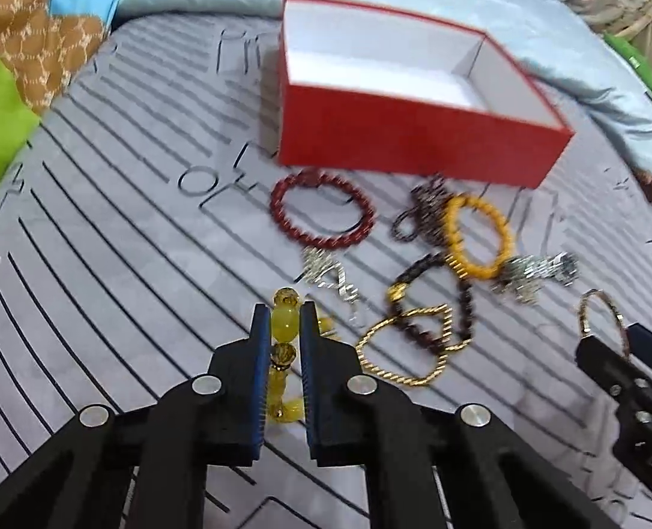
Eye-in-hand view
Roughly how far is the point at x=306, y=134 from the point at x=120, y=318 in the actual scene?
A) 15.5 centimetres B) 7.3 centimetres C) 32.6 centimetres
A) 15.5 centimetres

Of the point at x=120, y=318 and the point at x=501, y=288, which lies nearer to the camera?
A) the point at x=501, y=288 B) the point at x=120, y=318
B) the point at x=120, y=318

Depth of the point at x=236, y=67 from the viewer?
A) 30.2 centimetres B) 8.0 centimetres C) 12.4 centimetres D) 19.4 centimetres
A) 30.2 centimetres

